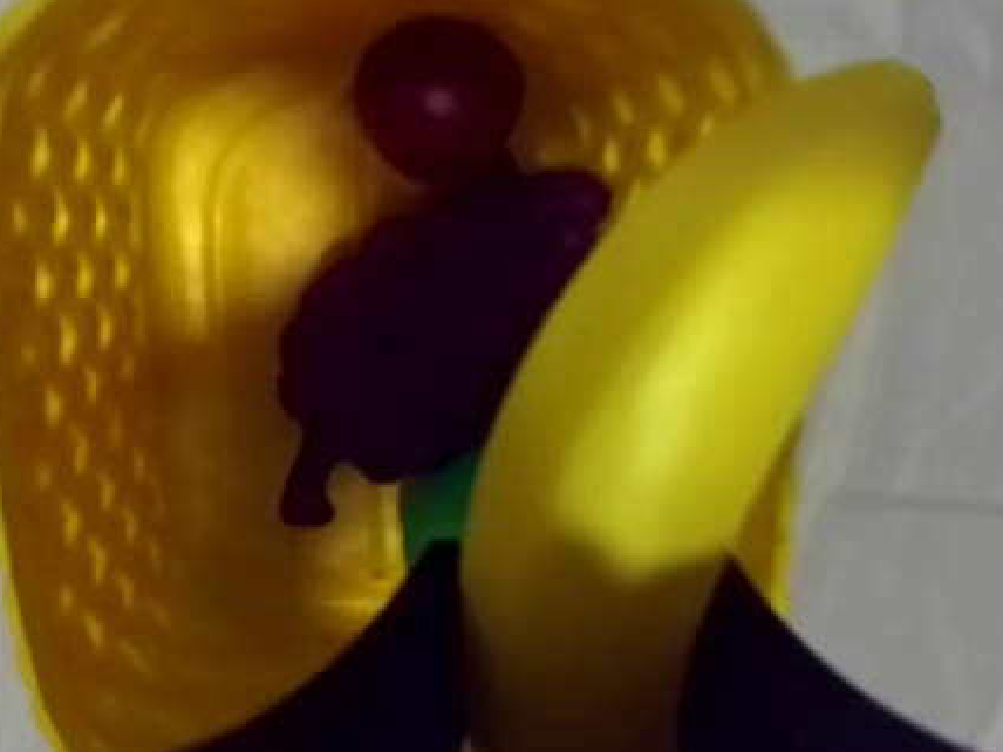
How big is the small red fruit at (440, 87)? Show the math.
Real size ≈ 4.6 cm
Edges: (398, 171), (473, 22)
Apparent size = √((473 − 398)² + (171 − 22)²) = 167 px
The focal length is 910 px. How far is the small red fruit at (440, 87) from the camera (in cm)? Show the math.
Distance = focal length × real size ÷ apparent size = 910 × 4.6 ÷ 167 = 25.1 cm
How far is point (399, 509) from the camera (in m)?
0.27
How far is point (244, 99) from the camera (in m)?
0.24
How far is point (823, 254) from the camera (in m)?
0.09
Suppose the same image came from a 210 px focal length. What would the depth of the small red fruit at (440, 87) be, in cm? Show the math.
Distance = focal length × real size ÷ apparent size = 210 × 4.6 ÷ 167 = 5.8 cm
